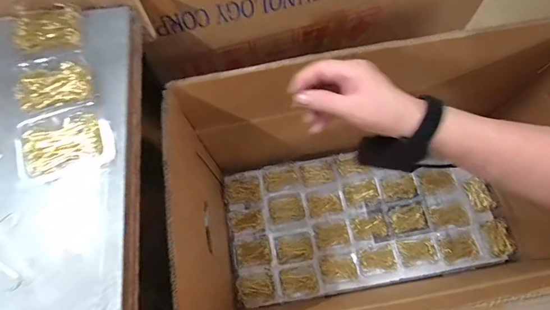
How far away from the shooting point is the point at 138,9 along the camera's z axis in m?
0.435

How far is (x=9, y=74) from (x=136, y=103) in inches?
5.47

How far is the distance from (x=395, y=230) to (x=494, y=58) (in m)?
0.384

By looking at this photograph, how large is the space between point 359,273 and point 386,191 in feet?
0.614

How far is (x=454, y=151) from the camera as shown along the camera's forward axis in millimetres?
378

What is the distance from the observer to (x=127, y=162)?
35.5 centimetres

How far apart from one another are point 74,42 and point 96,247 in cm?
22.4

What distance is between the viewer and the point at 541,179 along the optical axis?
351mm

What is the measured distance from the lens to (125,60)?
15.25 inches

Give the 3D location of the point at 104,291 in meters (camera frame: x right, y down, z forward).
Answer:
(-0.149, 0.119, 0.310)

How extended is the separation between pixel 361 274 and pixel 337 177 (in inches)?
8.38

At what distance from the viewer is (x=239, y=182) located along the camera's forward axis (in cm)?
80.4

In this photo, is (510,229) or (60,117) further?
(510,229)

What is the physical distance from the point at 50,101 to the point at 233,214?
483 millimetres

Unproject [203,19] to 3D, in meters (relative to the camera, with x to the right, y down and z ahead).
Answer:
(-0.101, -0.192, 0.501)

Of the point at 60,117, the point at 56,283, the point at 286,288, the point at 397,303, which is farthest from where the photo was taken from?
the point at 286,288

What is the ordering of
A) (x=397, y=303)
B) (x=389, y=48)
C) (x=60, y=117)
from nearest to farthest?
1. (x=60, y=117)
2. (x=389, y=48)
3. (x=397, y=303)

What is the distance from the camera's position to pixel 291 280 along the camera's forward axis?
0.730 m

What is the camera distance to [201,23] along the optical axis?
50.5 centimetres

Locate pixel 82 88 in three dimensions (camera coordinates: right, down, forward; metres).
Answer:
(-0.197, -0.068, 0.360)

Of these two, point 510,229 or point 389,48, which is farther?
point 510,229

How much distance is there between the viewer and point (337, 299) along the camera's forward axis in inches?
27.44

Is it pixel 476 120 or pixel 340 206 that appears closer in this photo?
pixel 476 120
